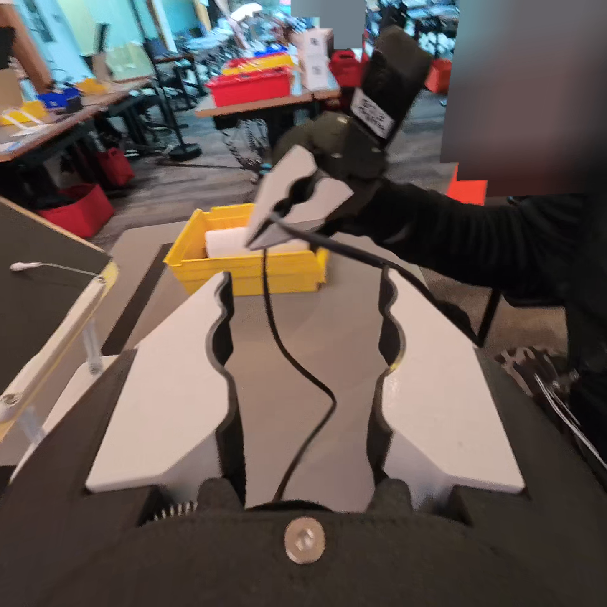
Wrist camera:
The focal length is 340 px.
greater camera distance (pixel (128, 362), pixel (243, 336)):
pixel (243, 336)
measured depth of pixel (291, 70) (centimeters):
221.2
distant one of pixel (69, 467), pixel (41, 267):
pixel (41, 267)
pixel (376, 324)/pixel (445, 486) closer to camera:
pixel (445, 486)
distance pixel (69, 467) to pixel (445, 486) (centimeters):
6.9
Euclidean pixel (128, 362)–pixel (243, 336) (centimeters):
52.1
